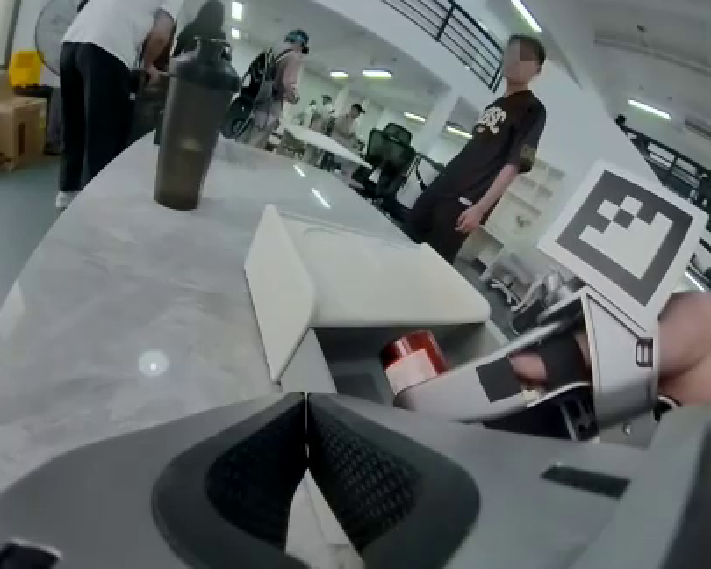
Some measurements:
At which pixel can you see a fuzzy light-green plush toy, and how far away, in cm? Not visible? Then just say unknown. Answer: unknown
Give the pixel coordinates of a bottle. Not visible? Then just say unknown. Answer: (413,357)
